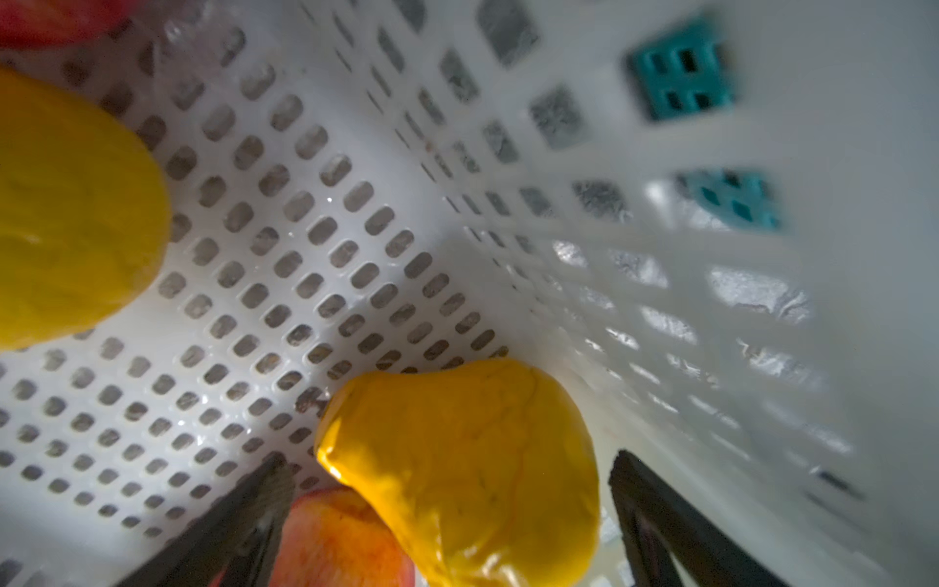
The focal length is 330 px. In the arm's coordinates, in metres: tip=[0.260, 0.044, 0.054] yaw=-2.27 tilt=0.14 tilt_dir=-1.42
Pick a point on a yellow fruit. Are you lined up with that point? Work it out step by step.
Yellow fruit: at (468, 458)
Spot straight below the gripper: (451, 473)
Offset right in the picture ~ 0.003 m
Offset up in the picture ~ 0.013 m
Picture right, in the arm's axes = (cos(yaw), sin(yaw)) = (cos(-2.27), sin(-2.27)) = (-0.644, -0.765)
Picture up, in the arm's axes = (-sin(yaw), cos(yaw)) = (0.765, -0.644)
Move = offset right * picture right + offset up * picture up = 0.003 * (-0.644, -0.765) + 0.013 * (0.765, -0.644) = (0.008, -0.011) m
New position = tip + move = (0.260, 0.044) + (0.008, -0.011) = (0.268, 0.033) m
Distance to move = sqrt(0.008**2 + (-0.011)**2) = 0.014 m
Lined up (within 0.02 m)? 0.014 < 0.02, so yes
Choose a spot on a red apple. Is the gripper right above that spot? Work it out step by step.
Red apple: at (336, 539)
Spot straight below the gripper: (451, 473)
Offset right in the picture ~ -0.036 m
Offset up in the picture ~ -0.027 m
Picture right, in the arm's axes = (cos(yaw), sin(yaw)) = (cos(-2.27), sin(-2.27)) = (-0.644, -0.765)
Picture up, in the arm's axes = (-sin(yaw), cos(yaw)) = (0.765, -0.644)
Move = offset right * picture right + offset up * picture up = -0.036 * (-0.644, -0.765) + (-0.027) * (0.765, -0.644) = (0.003, 0.045) m
New position = tip + move = (0.260, 0.044) + (0.003, 0.045) = (0.263, 0.089) m
Distance to move = sqrt(0.003**2 + 0.045**2) = 0.045 m
Lined up (within 0.02 m)? 0.045 >= 0.02, so no
